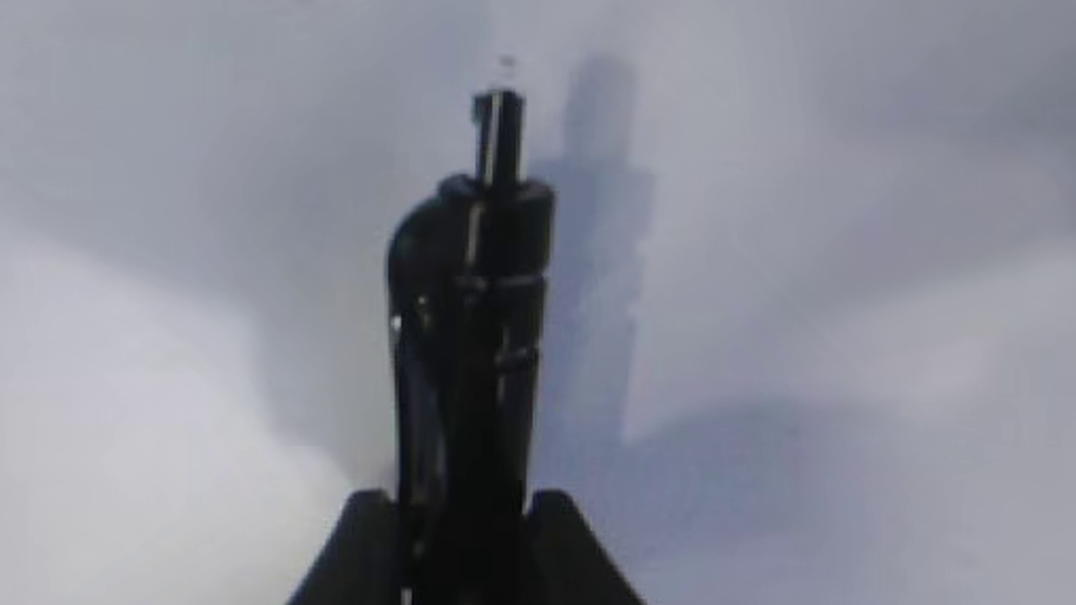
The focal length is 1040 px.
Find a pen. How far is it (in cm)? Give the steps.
Location: (470, 323)
Opposite edges: (397, 465), (526, 477)
Size in the image = sqrt((526 - 397)^2 + (477 - 465)^2) = 130 px
True size ≈ 1.3 cm
Distance = focal length * true size / size in the image = 1040 * 1.3 / 130 = 10.4 cm
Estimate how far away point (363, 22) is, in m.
0.109
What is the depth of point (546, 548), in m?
0.100
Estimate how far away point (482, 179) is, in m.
0.096
